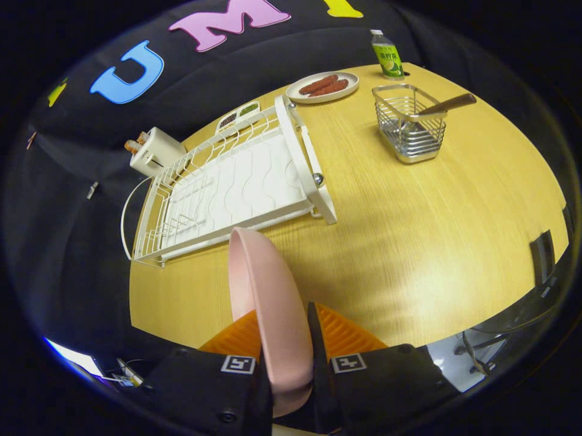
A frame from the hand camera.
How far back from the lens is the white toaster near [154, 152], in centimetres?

41.5 centimetres.

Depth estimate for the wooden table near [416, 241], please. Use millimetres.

186 millimetres.

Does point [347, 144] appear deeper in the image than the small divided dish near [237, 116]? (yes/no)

No.

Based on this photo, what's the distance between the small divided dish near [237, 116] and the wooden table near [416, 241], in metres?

0.595 metres.

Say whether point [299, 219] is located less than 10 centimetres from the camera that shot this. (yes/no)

No.

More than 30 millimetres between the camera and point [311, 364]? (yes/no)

Yes.

